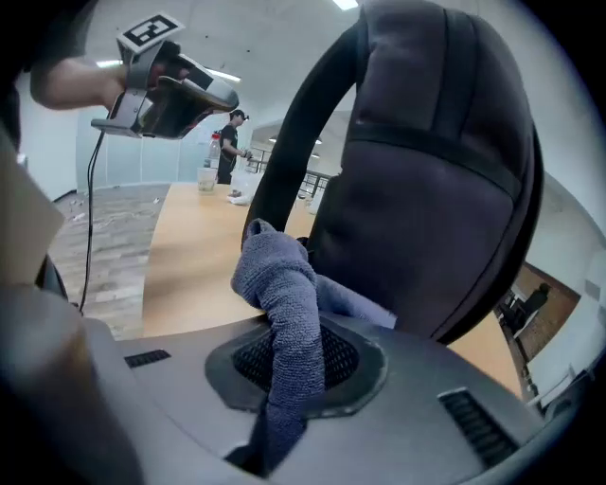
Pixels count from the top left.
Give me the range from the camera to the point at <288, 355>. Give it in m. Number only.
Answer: 0.067
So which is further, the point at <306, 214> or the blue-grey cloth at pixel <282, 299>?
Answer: point at <306, 214>
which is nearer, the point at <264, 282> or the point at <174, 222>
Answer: point at <264, 282>
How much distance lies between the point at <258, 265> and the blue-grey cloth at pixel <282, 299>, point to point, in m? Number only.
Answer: 0.024
